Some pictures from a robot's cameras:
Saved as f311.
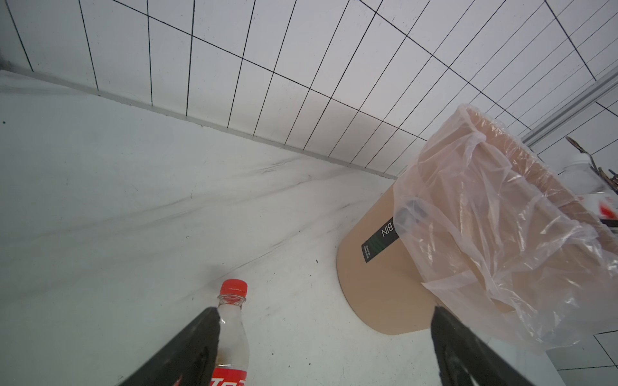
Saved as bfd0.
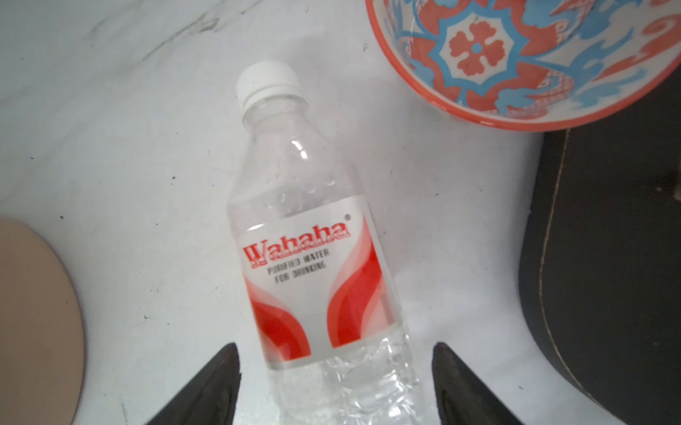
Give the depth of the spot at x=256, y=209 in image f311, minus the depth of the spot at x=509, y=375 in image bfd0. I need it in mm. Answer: 240
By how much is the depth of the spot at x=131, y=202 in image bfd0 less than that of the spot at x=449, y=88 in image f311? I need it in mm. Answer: 344
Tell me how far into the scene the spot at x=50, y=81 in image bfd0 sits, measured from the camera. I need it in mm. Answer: 181
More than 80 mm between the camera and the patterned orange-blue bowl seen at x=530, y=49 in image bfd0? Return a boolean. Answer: True
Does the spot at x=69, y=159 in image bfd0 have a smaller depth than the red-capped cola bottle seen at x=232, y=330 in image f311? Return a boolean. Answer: True
